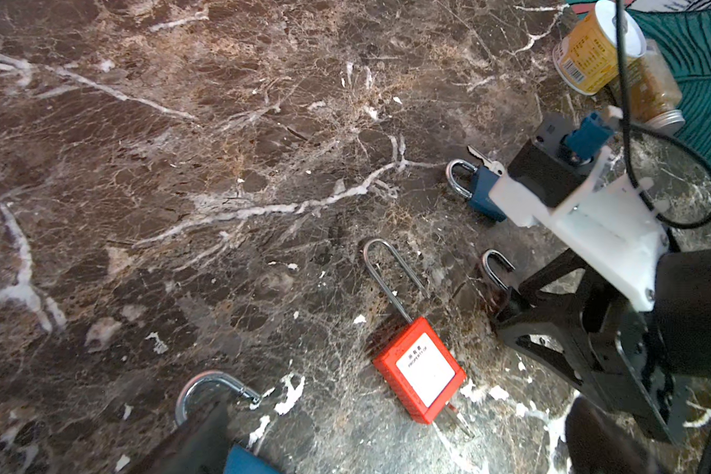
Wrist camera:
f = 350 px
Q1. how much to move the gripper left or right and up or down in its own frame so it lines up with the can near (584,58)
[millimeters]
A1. To line the gripper up with the can near (584,58) in its own frame, it should move 222 mm to the right and 56 mm up.

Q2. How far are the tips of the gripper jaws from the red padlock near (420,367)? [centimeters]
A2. 12.8 cm in a straight line.

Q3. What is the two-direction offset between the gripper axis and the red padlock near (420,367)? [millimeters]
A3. To line the gripper up with the red padlock near (420,367) in its own frame, it should move 18 mm to the right and 86 mm down.

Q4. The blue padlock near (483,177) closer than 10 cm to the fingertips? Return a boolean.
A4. false

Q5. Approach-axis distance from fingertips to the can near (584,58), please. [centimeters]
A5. That'd be 36.8 cm.

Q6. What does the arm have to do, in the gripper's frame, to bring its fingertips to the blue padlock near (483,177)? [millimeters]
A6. You'd move 80 mm to the right, 21 mm down and 222 mm forward.

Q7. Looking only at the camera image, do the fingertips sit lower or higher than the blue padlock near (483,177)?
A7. In the camera image, the fingertips appear lower than the blue padlock near (483,177).

